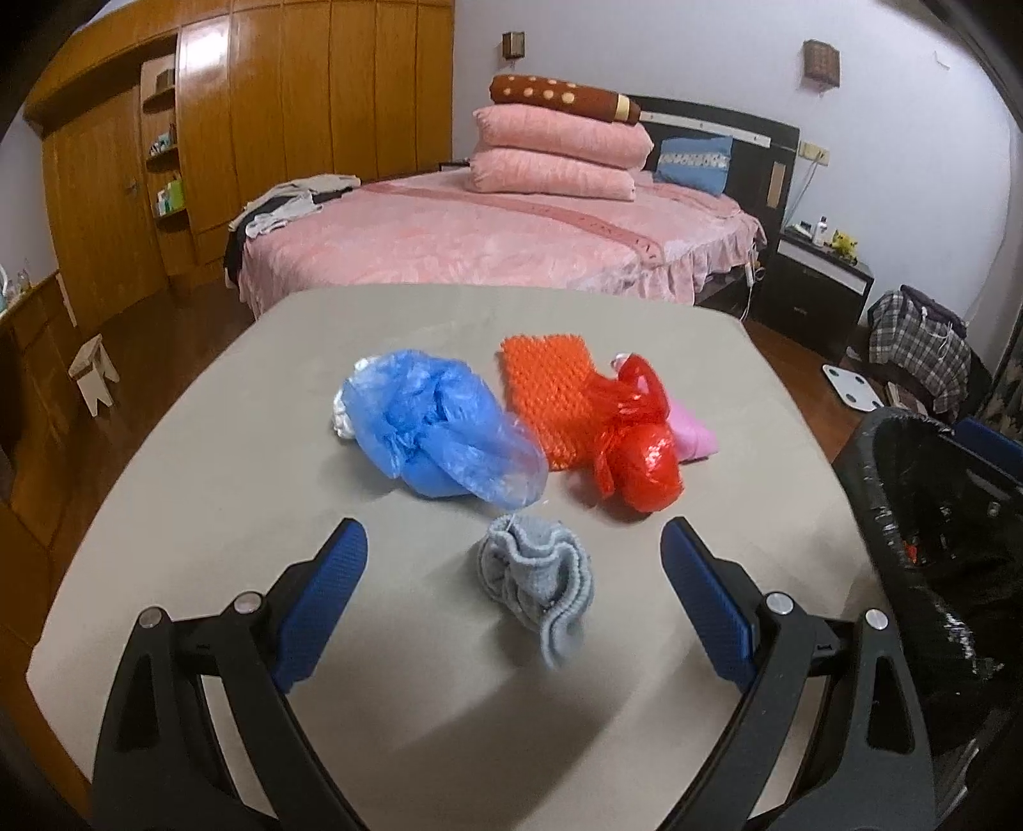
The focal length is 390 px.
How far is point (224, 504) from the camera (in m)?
0.199
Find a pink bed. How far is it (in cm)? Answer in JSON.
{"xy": [512, 250], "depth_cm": 71.4}
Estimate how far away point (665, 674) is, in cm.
13.9
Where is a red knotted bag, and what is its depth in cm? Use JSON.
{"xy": [643, 461], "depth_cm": 18.9}
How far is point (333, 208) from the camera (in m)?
1.133
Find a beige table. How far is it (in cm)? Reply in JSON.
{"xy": [192, 486], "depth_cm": 20.7}
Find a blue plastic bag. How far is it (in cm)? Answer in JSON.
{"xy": [442, 432], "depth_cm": 19.7}
